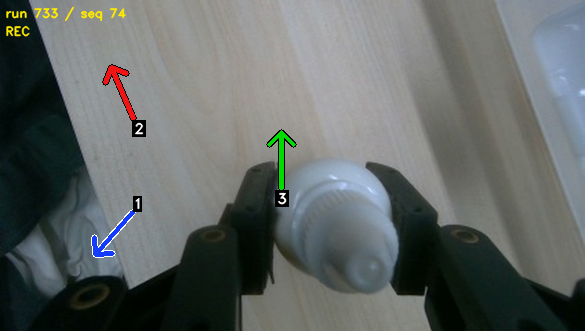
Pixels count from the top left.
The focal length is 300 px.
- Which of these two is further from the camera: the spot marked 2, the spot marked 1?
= spot marked 1
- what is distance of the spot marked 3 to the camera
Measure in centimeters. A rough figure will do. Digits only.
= 14
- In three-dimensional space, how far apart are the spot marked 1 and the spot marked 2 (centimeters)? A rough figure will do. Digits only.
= 16
